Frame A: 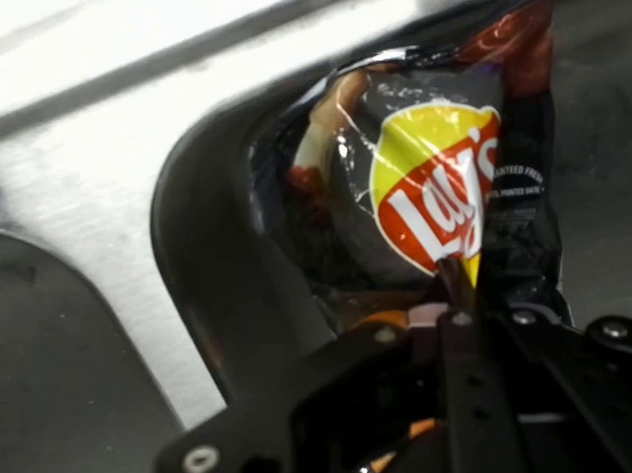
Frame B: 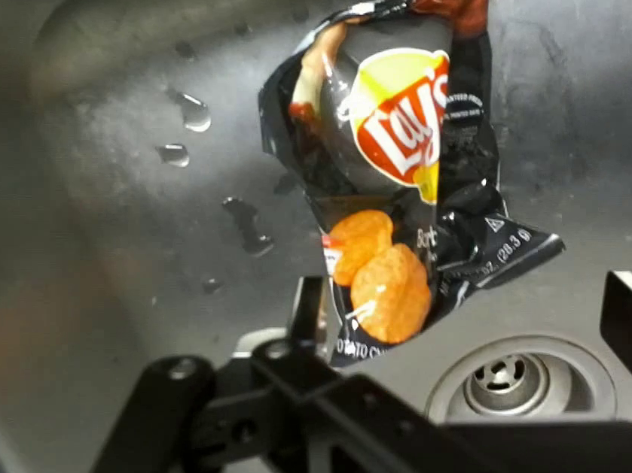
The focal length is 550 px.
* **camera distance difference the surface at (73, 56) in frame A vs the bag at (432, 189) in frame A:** 0.031 meters.
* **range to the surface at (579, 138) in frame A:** 0.297 meters.
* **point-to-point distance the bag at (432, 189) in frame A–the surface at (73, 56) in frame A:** 0.118 meters.
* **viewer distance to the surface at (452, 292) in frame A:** 0.140 meters.
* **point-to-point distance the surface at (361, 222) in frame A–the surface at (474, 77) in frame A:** 0.051 meters.
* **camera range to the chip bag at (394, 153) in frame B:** 0.215 meters.
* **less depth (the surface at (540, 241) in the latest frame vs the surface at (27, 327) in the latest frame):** The surface at (27, 327) in the latest frame.
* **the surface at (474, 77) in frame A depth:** 0.148 meters.
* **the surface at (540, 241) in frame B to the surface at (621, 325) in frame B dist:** 0.097 meters.
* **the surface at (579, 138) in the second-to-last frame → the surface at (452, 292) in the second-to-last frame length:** 0.206 meters.
